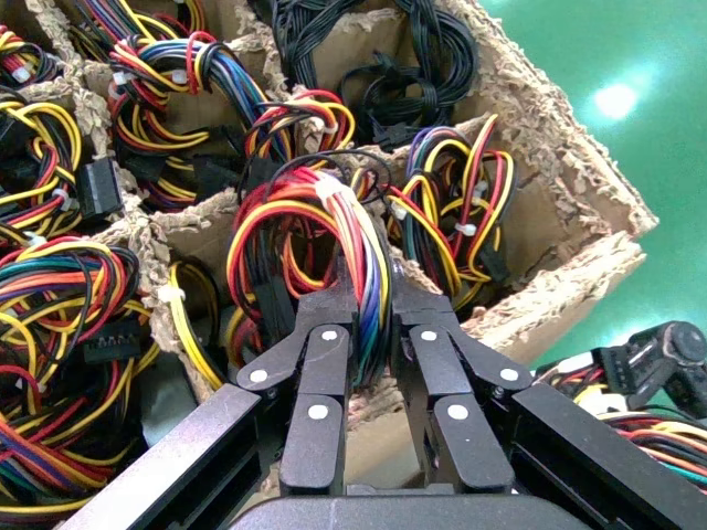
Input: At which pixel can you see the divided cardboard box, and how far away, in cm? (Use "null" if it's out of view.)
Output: x=550, y=145, 23.8 cm
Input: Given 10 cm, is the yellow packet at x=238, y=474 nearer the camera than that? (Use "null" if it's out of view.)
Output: null
